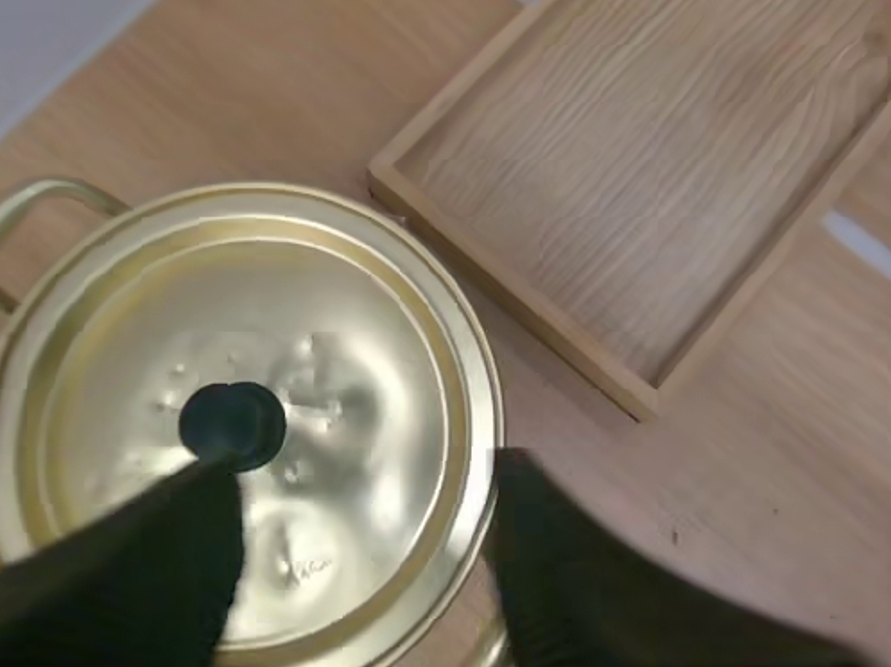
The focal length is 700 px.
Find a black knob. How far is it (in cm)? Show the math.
Pixel: (232, 424)
Opposite edges: (178, 427), (285, 427)
Size in pixels = 285 - 178 = 107 px
Real size ~ 3.5 cm
Depth = focal length * real size / size in pixels = 700 * 3.5 / 107 = 22.9 cm
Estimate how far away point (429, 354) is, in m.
0.255
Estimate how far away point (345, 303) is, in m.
0.261
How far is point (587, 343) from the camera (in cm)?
31.5
